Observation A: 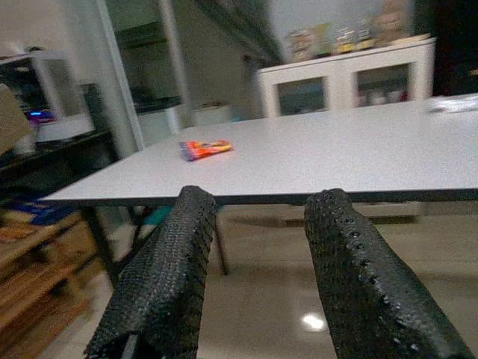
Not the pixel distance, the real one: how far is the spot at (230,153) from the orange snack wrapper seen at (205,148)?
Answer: The segment joining the spot at (230,153) and the orange snack wrapper seen at (205,148) has a length of 67mm.
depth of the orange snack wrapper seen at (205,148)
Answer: From the viewpoint of this photo, the orange snack wrapper seen at (205,148) is 768mm away.
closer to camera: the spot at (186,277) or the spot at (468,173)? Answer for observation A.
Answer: Of the spot at (186,277) and the spot at (468,173), the one in front from the camera's view is the spot at (186,277).
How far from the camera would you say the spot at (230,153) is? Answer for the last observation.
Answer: Measured from the camera, the spot at (230,153) is 750mm away.
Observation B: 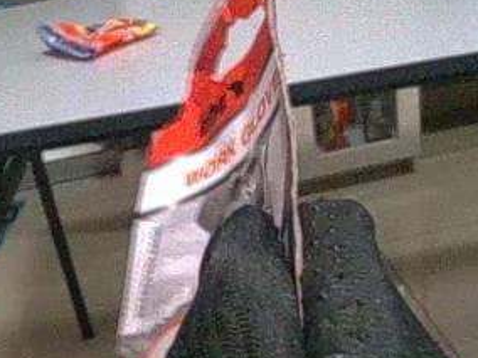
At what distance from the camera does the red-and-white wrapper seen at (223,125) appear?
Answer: The camera is separated from the red-and-white wrapper seen at (223,125) by 141mm.
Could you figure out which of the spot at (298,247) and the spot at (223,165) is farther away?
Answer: Between the spot at (223,165) and the spot at (298,247), the one that lies farther from the camera is the spot at (223,165).
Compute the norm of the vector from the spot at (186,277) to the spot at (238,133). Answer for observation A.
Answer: Measured point to point, the spot at (186,277) and the spot at (238,133) are 875mm apart.
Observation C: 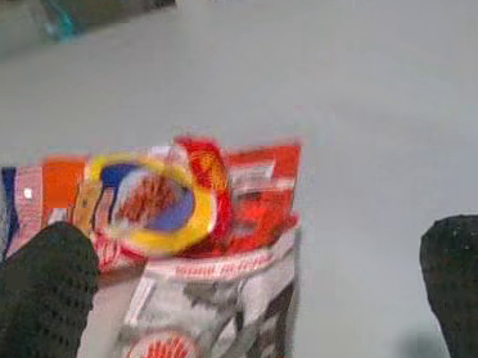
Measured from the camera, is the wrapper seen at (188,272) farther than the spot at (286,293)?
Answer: yes
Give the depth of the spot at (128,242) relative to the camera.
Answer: The depth of the spot at (128,242) is 212mm.
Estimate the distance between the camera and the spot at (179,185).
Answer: In this image, the depth of the spot at (179,185) is roughly 248mm.
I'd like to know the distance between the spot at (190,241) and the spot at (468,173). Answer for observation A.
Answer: The distance of the spot at (190,241) from the spot at (468,173) is about 487mm.
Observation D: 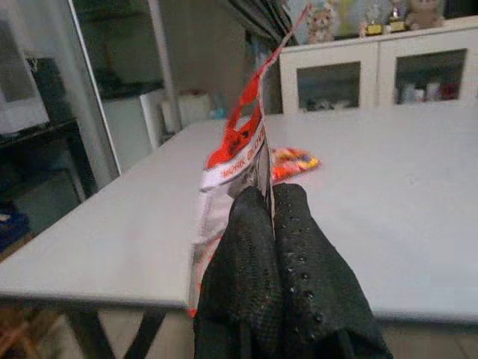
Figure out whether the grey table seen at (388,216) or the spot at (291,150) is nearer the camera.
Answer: Weighing the spot at (291,150) against the grey table seen at (388,216) for camera distance, the nearer is the grey table seen at (388,216).
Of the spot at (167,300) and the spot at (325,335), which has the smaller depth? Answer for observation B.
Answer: Weighing the spot at (167,300) against the spot at (325,335) for camera distance, the nearer is the spot at (325,335).
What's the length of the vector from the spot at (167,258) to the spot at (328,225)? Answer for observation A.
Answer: The straight-line distance between the spot at (167,258) and the spot at (328,225) is 44mm.
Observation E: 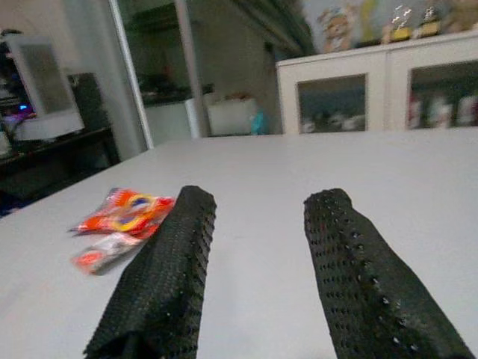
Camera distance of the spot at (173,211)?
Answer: The camera sees the spot at (173,211) at a depth of 83mm.
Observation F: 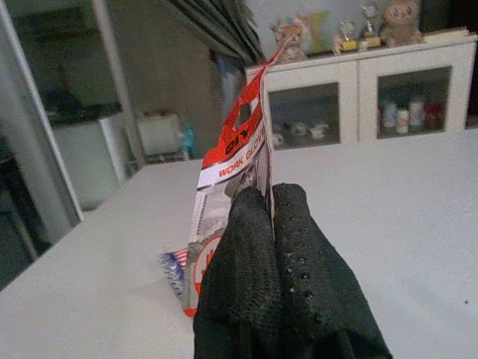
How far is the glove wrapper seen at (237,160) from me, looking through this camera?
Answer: From where the picture was taken, the glove wrapper seen at (237,160) is about 138mm away.
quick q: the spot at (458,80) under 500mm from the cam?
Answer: no
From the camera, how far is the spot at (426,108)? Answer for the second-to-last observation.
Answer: The spot at (426,108) is at a depth of 998mm.
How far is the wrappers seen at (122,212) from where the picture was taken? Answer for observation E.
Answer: The distance from the camera to the wrappers seen at (122,212) comes out to 455mm.
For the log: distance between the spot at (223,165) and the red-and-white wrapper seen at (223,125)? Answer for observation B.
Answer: A straight line from the spot at (223,165) to the red-and-white wrapper seen at (223,125) would be 10mm long.
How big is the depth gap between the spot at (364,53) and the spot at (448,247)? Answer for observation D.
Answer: Seen from the camera, the spot at (364,53) lies further off than the spot at (448,247) by about 810mm.
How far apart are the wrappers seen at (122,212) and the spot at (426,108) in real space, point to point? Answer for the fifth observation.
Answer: The straight-line distance between the wrappers seen at (122,212) and the spot at (426,108) is 1013mm.
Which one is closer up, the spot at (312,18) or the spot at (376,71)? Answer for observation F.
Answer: The spot at (312,18) and the spot at (376,71) differ in depth, and the closer of them is the spot at (376,71).
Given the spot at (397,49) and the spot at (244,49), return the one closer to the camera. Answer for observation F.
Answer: Between the spot at (397,49) and the spot at (244,49), the one closer to the camera is the spot at (397,49).
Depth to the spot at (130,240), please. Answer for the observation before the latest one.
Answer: In camera coordinates, the spot at (130,240) has a depth of 395mm.
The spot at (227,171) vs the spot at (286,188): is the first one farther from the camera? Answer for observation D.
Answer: yes
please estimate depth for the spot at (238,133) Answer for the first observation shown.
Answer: The distance from the camera to the spot at (238,133) is 925mm.
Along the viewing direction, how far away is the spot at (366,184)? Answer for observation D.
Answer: The z-distance from the camera to the spot at (366,184) is 402mm.
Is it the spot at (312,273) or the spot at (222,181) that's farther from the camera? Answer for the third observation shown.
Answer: Between the spot at (222,181) and the spot at (312,273), the one that lies farther from the camera is the spot at (222,181).
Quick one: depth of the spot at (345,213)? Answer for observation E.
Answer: The estimated depth of the spot at (345,213) from the camera is 81mm.
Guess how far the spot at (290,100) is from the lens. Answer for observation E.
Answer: The estimated depth of the spot at (290,100) from the camera is 1091mm.
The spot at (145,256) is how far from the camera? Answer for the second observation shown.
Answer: The picture puts the spot at (145,256) at a depth of 144mm.
